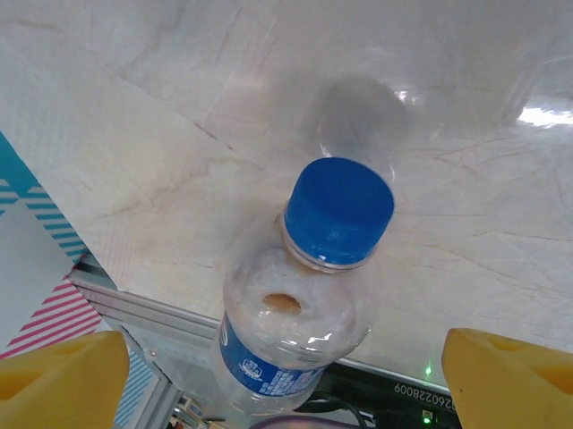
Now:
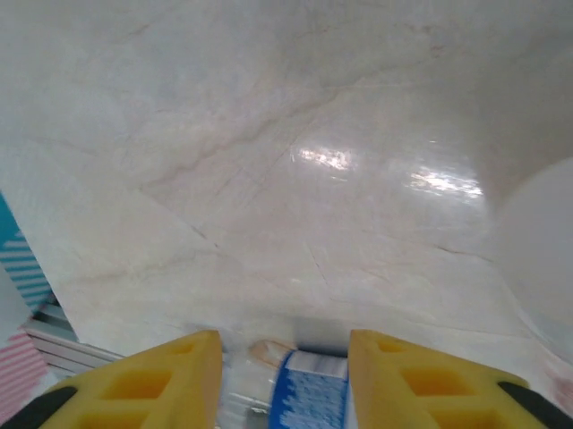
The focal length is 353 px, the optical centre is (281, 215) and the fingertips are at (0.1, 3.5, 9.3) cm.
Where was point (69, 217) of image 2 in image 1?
[63, 136]
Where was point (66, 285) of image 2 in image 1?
[87, 225]
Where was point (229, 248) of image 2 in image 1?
[246, 150]
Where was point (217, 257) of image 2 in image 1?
[234, 166]
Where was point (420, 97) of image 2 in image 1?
out of view
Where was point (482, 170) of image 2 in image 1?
out of view
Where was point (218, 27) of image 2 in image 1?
out of view
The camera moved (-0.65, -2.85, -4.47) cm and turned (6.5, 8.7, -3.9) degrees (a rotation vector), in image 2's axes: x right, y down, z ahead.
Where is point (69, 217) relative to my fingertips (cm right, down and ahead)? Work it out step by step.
In image 1: (63, 136)
Lens distortion: small
Corrected for the turn = (63, 136) rotated by (-6.5, -8.7, 3.9) degrees = (-8, 153)
Disparity in x = -8 − 69 = -77 px
Pixels from centre = -8 − 281 = -289 px
Depth = (focal length × move right − pixels from centre × move ahead) ÷ disparity = (353 × (-0.65) − (-289) × (-4.47)) ÷ (-77) = (-229.45 − 1291.83) ÷ (-77) = -1521.28 ÷ (-77) = 19.8 cm
Right of the camera ≈ -12.1 cm
Down from the camera ≈ 0.1 cm
From the fingertips = (right, down, depth) − fingertips = (-12.1, 0.1, 19.8) − (0.1, 3.5, 9.3) = (-12.2, -3.4, 10.5) cm
Between the fingers? no
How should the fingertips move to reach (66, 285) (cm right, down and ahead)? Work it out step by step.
In image 1: (87, 225)
Lens distortion: small
Corrected for the turn = (87, 225) rotated by (-6.5, -8.7, 3.9) degrees = (6, 252)
Disparity in x = 6 − 66 = -60 px
Pixels from centre = 6 − 281 = -275 px
Depth = (focal length × move right − pixels from centre × move ahead) ÷ disparity = (353 × (-0.65) − (-275) × (-4.47)) ÷ (-60) = (-229.45 − 1229.25) ÷ (-60) = -1458.7 ÷ (-60) = 24.3 cm
Right of the camera ≈ -15.0 cm
Down from the camera ≈ 4.9 cm
From the fingertips = (right, down, depth) − fingertips = (-15.0, 4.9, 24.3) − (0.1, 3.5, 9.3) = (-15.1, 1.4, 15.0) cm
Between the fingers? no
